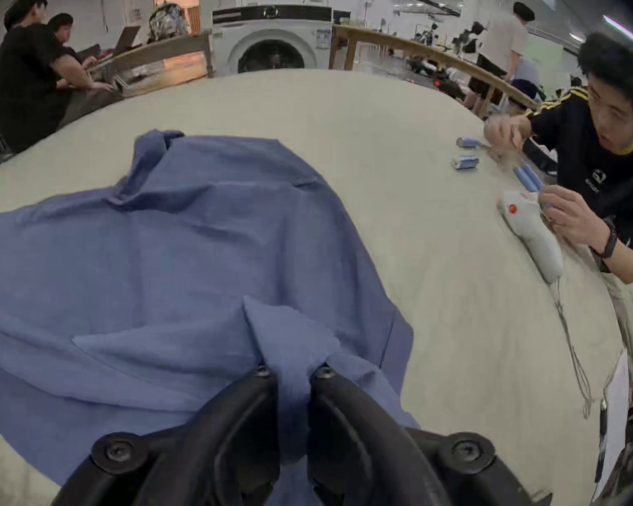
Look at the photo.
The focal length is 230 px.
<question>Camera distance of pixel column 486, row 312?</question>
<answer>~6.4 inches</answer>
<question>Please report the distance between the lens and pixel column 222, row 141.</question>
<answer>~8.4 inches</answer>
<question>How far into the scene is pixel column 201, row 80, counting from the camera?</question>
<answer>~21.8 inches</answer>
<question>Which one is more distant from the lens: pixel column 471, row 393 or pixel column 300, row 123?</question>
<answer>pixel column 300, row 123</answer>
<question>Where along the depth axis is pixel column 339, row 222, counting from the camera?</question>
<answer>~7.2 inches</answer>
